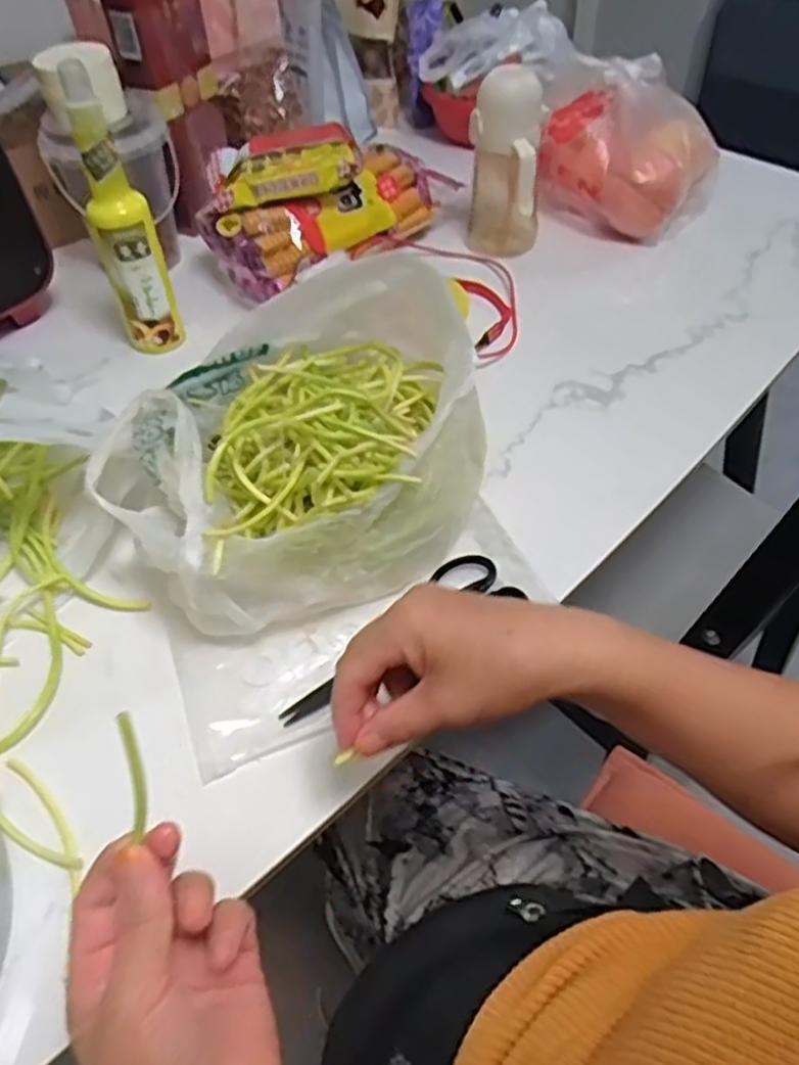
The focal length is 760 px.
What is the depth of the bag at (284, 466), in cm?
53.4
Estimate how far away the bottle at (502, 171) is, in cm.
76.0
